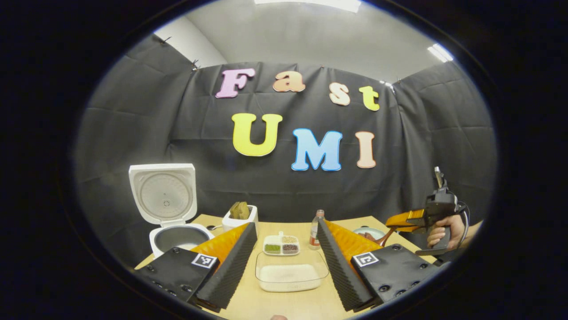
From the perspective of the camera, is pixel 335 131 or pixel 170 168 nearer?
pixel 170 168

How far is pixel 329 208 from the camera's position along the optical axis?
0.98 metres

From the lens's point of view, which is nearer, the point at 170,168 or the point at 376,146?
the point at 170,168

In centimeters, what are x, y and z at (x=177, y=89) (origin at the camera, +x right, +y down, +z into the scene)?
(-89.8, -69.4, 78.1)

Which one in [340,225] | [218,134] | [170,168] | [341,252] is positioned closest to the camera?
[341,252]

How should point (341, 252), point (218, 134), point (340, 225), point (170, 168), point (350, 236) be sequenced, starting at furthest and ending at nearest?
point (218, 134) > point (340, 225) > point (170, 168) > point (350, 236) > point (341, 252)

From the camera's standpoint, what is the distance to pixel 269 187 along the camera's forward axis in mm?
960

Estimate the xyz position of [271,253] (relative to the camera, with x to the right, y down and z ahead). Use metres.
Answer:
(-0.053, 0.448, 0.494)

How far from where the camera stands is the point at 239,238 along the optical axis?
102mm

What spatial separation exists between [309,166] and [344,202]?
42.4cm

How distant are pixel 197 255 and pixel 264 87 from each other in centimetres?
114.8

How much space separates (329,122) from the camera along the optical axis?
95.7cm

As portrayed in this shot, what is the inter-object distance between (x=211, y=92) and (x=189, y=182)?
0.90 m

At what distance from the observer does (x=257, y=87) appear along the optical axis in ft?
3.11

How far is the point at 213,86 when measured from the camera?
0.91m

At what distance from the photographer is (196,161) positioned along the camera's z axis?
896mm

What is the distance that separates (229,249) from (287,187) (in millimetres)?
891

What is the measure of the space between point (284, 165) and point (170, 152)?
909 mm

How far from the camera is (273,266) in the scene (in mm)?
410

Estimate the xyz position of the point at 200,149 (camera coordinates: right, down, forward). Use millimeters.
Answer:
(-602, -101, 897)

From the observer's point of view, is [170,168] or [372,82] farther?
[372,82]

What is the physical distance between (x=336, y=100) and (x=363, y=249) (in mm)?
1124

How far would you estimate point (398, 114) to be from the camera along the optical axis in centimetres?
86.3
